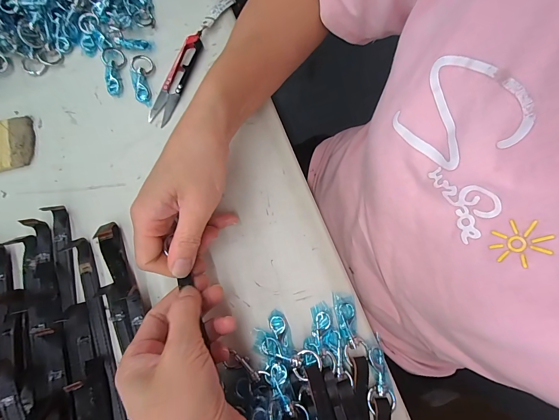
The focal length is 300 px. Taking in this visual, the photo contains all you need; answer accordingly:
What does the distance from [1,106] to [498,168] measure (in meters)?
0.450

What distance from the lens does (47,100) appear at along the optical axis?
12.36 inches

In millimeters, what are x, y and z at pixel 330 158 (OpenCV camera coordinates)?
(70, -72, 413)

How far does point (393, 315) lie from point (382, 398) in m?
0.110

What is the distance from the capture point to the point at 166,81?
0.315 metres

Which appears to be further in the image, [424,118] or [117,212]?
[117,212]

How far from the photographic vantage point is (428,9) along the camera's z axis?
0.711ft

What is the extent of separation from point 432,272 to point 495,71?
147 millimetres

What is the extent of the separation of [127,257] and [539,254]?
30.9 centimetres

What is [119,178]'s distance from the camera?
0.961 feet

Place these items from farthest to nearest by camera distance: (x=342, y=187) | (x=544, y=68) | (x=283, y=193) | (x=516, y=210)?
(x=342, y=187), (x=283, y=193), (x=516, y=210), (x=544, y=68)

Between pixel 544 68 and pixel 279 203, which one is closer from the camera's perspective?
pixel 544 68

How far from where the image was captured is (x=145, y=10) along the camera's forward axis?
1.095ft

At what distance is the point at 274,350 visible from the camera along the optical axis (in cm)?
24.2

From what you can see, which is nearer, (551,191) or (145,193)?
(551,191)

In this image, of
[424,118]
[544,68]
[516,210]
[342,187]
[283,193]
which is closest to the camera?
[544,68]

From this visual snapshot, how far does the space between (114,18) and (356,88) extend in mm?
318

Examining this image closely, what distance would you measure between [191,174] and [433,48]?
0.191 meters

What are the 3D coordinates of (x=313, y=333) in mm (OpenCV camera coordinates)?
(29, 105, 253)

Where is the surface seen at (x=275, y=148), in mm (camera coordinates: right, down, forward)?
(-4, -62, 302)

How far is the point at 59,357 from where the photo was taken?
0.805ft

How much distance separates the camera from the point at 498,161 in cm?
18.5

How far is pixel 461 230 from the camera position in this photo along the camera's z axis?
21.8 cm
